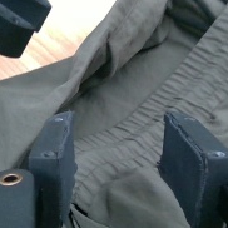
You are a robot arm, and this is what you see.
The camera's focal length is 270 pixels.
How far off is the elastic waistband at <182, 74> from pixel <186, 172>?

roughly 15.6 cm

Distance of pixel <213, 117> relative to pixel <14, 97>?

roughly 15.4 cm

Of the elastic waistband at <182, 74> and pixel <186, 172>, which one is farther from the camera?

the elastic waistband at <182, 74>

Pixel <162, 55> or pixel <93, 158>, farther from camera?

pixel <162, 55>

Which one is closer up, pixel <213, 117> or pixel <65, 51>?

pixel <213, 117>

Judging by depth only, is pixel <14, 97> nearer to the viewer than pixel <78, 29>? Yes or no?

yes

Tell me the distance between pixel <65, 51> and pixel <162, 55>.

roughly 9.1 cm

